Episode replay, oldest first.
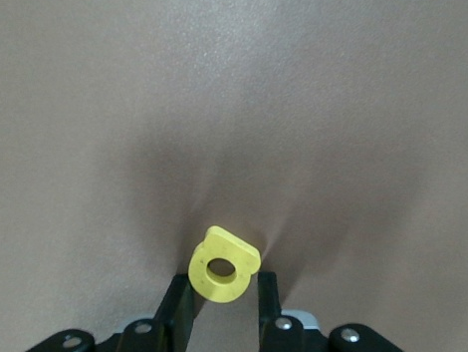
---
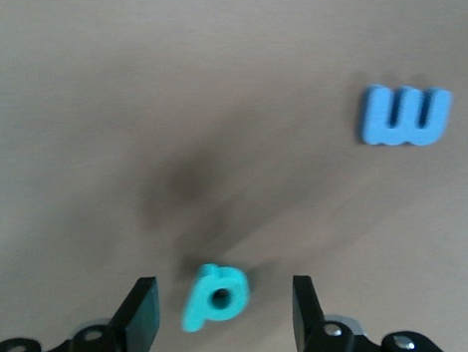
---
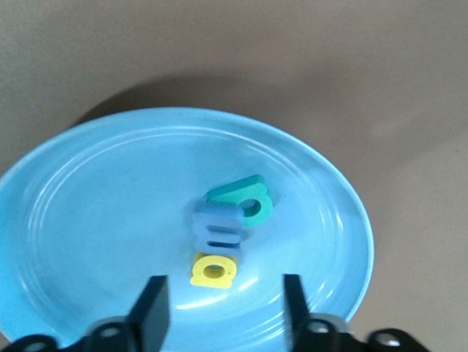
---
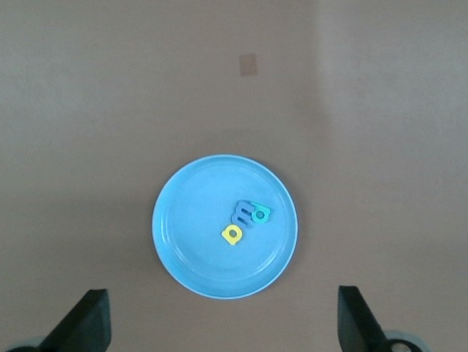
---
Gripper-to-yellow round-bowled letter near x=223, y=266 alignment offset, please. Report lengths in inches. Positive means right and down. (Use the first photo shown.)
(0.0, -0.6)
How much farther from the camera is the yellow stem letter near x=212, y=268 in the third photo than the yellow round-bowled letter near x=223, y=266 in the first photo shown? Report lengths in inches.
2.5
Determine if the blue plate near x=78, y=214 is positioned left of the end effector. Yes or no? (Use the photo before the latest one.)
yes
